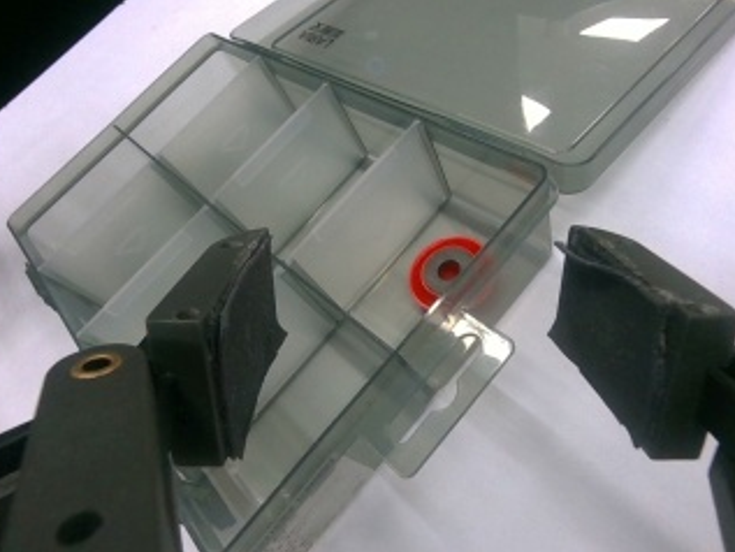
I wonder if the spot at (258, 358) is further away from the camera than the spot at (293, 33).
no
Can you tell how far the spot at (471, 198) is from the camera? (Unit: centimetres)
18.7 centimetres from the camera.
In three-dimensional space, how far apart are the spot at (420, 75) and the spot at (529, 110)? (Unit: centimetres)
That's roughly 6.0 centimetres.
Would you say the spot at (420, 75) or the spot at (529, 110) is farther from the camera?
The spot at (420, 75) lies farther out.
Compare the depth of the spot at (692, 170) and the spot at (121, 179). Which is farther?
That's the spot at (121, 179).
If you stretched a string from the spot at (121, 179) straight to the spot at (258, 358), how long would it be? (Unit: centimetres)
19.0 centimetres or so.
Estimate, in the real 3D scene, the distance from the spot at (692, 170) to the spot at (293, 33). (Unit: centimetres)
approx 20.4 centimetres
